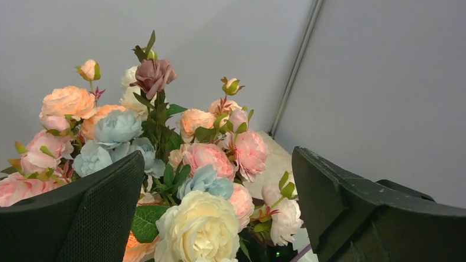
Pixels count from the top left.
Q: If the cream-white rose @ 197,225 slid into the cream-white flower @ 287,222, which way would the cream-white flower @ 287,222 get knocked from the camera's view, right or left?
A: right
Q: If the true camera distance of the cream-white flower @ 287,222 were mistakenly recorded as the distance of the cream-white rose @ 197,225, would the recorded value for the cream-white rose @ 197,225 be too low or too high?
A: too high
Q: Suppose the frame were flipped horizontally; would the cream-white rose @ 197,225 then be rightward of the cream-white flower @ 287,222?
A: yes
Q: A helper must lay a rope straight from the camera to one object. Which requires the longest rope, the cream-white rose @ 197,225 or the cream-white flower @ 287,222?
A: the cream-white flower
